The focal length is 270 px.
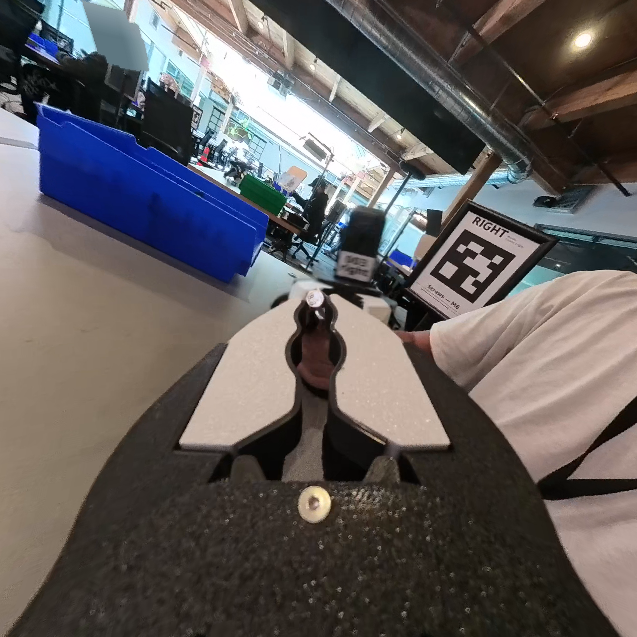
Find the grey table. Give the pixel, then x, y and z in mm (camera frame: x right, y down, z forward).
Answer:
(86, 327), at (-189, 7, 217)

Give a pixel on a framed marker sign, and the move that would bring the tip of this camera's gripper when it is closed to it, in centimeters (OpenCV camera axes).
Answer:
(472, 262), offset (42.3, -14.5, 59.1)

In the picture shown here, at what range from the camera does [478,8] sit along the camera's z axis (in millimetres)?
2696

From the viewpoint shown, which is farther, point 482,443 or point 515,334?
point 515,334

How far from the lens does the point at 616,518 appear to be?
9.49 inches

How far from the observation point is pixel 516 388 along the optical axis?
0.355m

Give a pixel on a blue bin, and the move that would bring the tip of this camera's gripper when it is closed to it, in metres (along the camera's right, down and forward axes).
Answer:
(144, 203), offset (-0.236, -0.147, 0.221)

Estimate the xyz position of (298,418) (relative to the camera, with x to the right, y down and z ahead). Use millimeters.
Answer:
(-5, 27, 72)

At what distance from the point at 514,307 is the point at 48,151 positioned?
66.8 centimetres

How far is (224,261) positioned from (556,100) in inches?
178.00

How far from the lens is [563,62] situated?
2.725 metres

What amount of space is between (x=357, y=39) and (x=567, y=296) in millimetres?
4365

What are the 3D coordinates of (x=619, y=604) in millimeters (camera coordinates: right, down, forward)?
(244, 232, 217)

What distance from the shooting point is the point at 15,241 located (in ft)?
0.845

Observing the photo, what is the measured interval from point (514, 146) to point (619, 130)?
0.977 m

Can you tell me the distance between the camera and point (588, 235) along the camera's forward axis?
11.506 feet

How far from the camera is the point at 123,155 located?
33.3 centimetres

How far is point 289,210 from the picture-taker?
1.811m

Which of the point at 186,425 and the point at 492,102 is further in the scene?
the point at 492,102

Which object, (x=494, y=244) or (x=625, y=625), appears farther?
(x=494, y=244)
